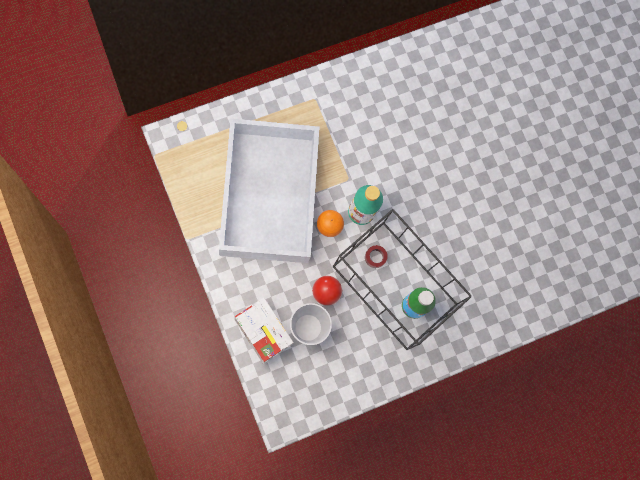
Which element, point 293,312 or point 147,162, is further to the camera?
point 147,162

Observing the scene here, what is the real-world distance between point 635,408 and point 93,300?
166.7 centimetres

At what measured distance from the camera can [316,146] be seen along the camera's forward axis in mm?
2019

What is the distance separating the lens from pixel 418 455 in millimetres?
2655

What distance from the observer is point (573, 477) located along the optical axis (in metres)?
2.69

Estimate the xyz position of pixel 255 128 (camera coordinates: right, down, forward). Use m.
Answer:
(-0.146, -0.252, 2.039)

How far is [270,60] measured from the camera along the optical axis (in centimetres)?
280.9

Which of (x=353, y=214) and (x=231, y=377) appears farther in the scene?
(x=231, y=377)

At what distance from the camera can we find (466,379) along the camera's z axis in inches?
106.89

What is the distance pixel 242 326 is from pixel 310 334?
0.16 meters

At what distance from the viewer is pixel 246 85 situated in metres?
2.84

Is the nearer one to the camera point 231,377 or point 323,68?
point 323,68

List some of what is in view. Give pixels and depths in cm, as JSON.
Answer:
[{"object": "box", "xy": [263, 330], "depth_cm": 193.5}]

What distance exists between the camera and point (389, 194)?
2.09 metres

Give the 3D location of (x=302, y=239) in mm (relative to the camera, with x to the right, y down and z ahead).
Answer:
(-40, -1, 2046)

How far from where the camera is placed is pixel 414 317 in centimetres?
201.4

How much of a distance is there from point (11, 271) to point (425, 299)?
135.6cm

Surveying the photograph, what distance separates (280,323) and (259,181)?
342 mm
